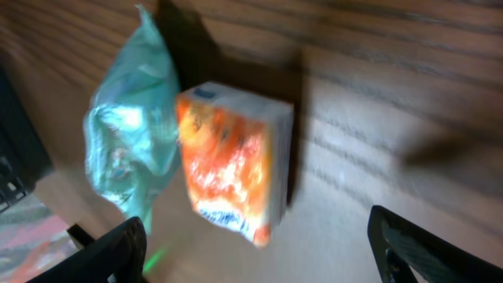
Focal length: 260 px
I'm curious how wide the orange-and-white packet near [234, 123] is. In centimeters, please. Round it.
roughly 5 centimeters
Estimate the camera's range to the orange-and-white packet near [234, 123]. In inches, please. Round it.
roughly 4 inches
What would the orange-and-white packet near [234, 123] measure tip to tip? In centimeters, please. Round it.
roughly 7 centimeters
